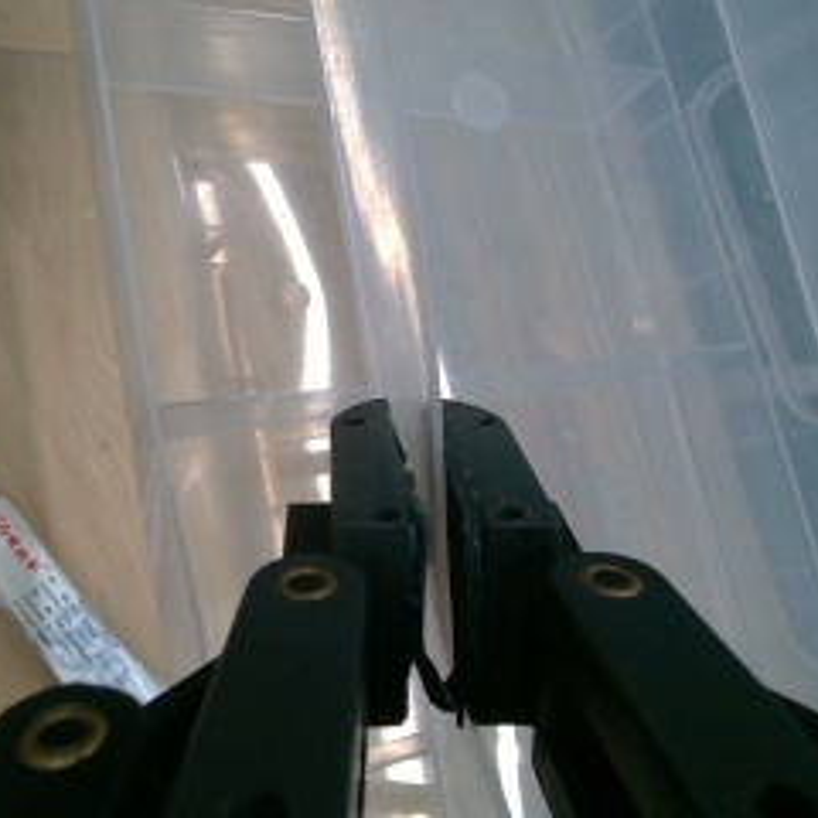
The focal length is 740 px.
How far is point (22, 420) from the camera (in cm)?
25.6
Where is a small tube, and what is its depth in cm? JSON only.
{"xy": [39, 591], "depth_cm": 22.8}
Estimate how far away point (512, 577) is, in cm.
7.9
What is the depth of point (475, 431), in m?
0.103
